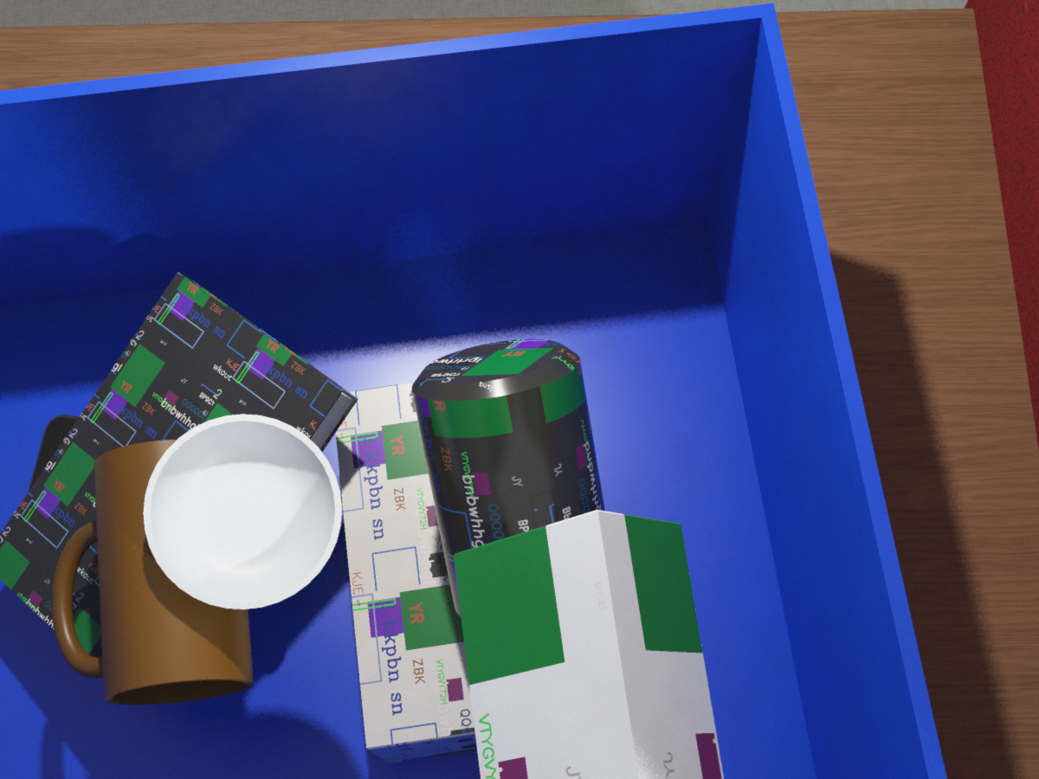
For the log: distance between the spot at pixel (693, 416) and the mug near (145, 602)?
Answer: 0.34 m.
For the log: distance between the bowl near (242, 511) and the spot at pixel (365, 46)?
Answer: 0.38 m.
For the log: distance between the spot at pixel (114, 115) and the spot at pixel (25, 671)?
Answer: 0.31 m.
